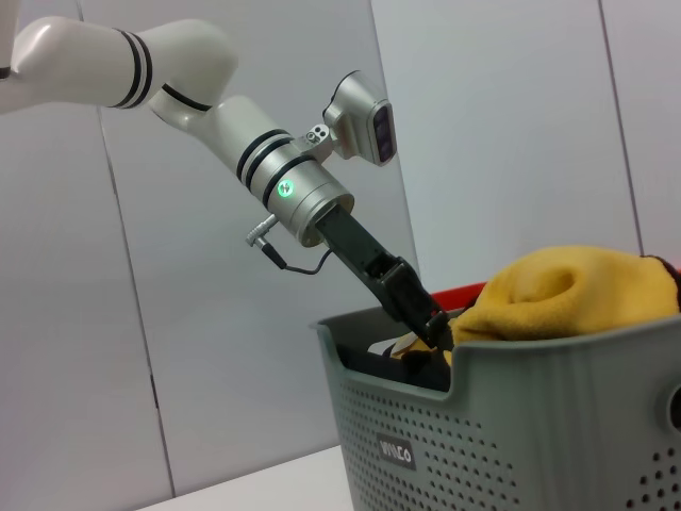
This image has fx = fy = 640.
[request] Need to know how much deeper the point at (150,297) is than the point at (600,209).
[reply] 0.125 meters
[request] What distance is the point at (229,367) from the camera at?
[reply] 0.803 meters
[request] Please tell me the depth of the heaped towel near (553,293) as seen from the camera.
[reply] 0.381 meters
[request] Estimate how far from the lens the box near (511,426) is.
[reply] 0.363 meters
[request] Depth-wise, which is further back, the point at (26,476) or the point at (327,20)?
[reply] the point at (327,20)
[request] please estimate depth for the point at (73,234)
[reply] 0.740 meters
[request] distance camera the point at (203,161)
[reply] 0.808 meters
